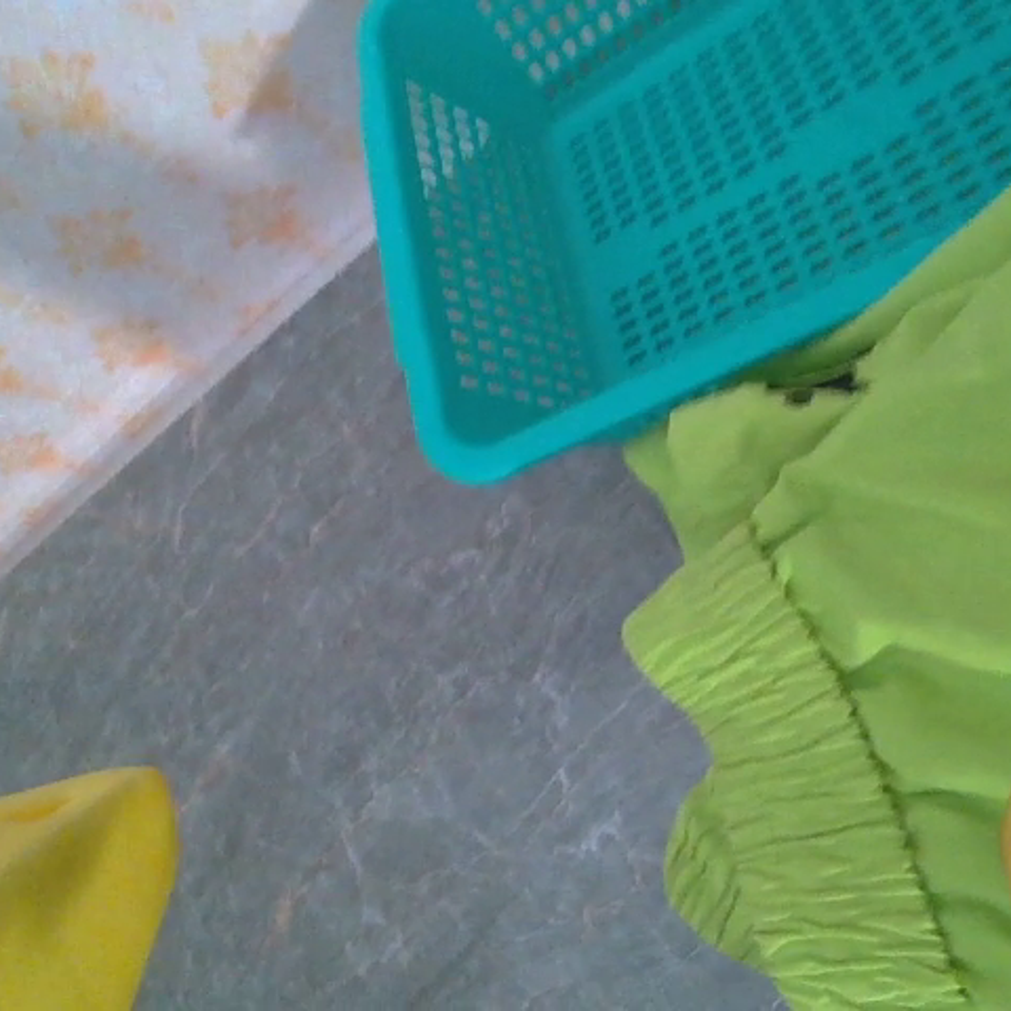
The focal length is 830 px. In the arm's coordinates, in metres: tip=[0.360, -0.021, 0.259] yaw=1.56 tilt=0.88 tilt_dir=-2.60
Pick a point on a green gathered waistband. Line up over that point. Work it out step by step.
Green gathered waistband: at (811, 841)
Where the gripper would land: (867, 763)
Error right in the picture ≈ -0.016 m
Error up in the picture ≈ -0.018 m
Picture right, in the arm's axes = (cos(yaw), sin(yaw)) = (cos(1.56), sin(1.56)) = (0.011, 1.000)
Picture up, in the arm's axes = (-sin(yaw), cos(yaw)) = (-1.000, 0.011)
Move = error right * picture right + error up * picture up = -0.016 * (0.011, 1.000) + (-0.018) * (-1.000, 0.011) = (0.018, -0.016) m
Target = tip + move = (0.360, -0.021) + (0.018, -0.016) = (0.378, -0.037) m
Length of the move = sqrt(0.018^2 + (-0.016)^2) = 0.024 m
Lined up already (within 0.02 m)? 0.024 >= 0.02, so no
